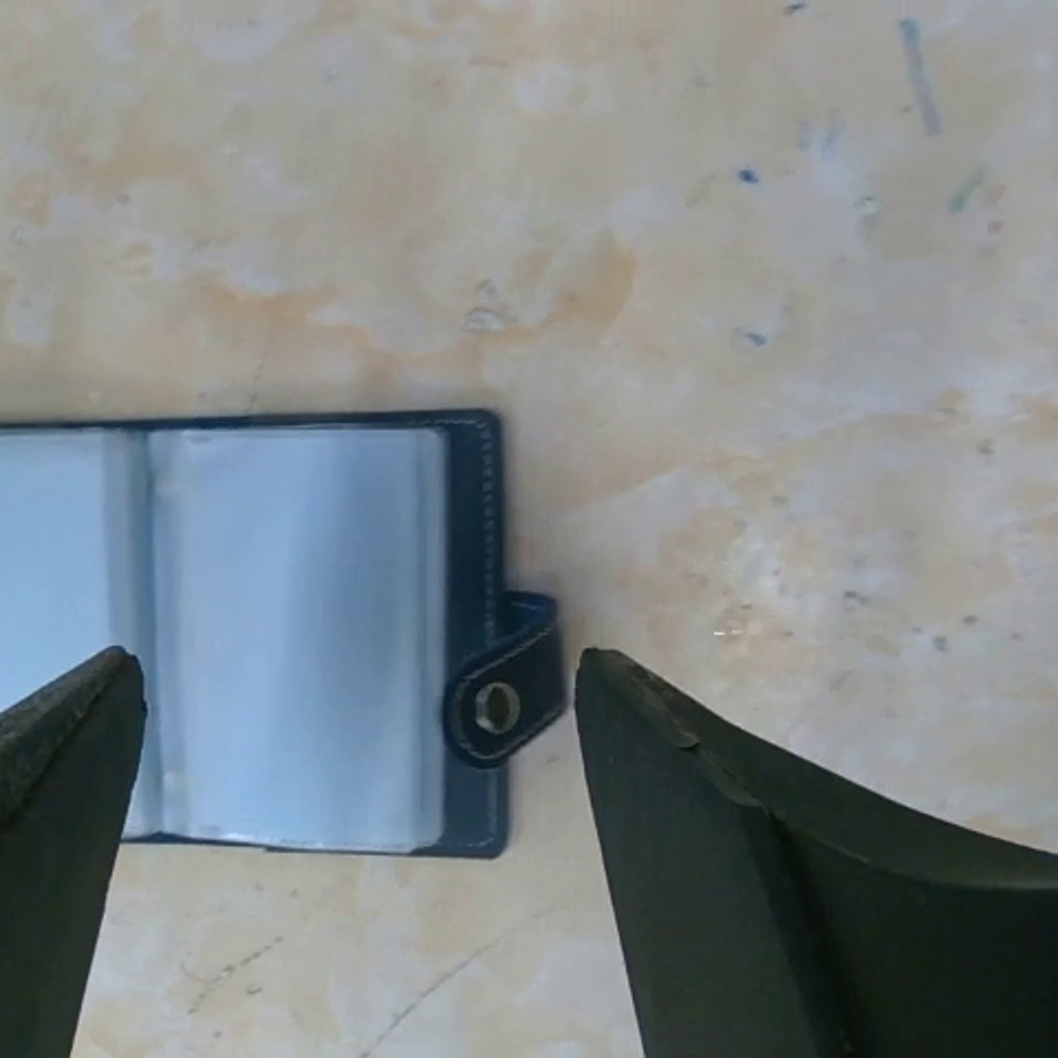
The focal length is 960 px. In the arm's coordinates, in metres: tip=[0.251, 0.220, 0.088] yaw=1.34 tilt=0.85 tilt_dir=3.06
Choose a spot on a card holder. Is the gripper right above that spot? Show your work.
Card holder: pixel (494, 673)
Going straight down, the gripper lands at: (415, 620)
Offset right in the picture ≈ 0.018 m
Offset up in the picture ≈ -0.008 m
Picture right, in the arm's axes = (cos(yaw), sin(yaw)) = (cos(1.34), sin(1.34)) = (0.229, 0.973)
Picture up, in the arm's axes = (-sin(yaw), cos(yaw)) = (-0.973, 0.229)
Move = offset right × picture right + offset up × picture up = 0.018 × (0.229, 0.973) + (-0.008) × (-0.973, 0.229) = (0.012, 0.016) m
Goal = tip + move = (0.251, 0.220) + (0.012, 0.016) = (0.263, 0.236) m
Length of the move = √(0.012² + 0.016²) = 0.02000 m
Lined up (within 0.02 m)? 0.02000 ≥ 0.02, so no
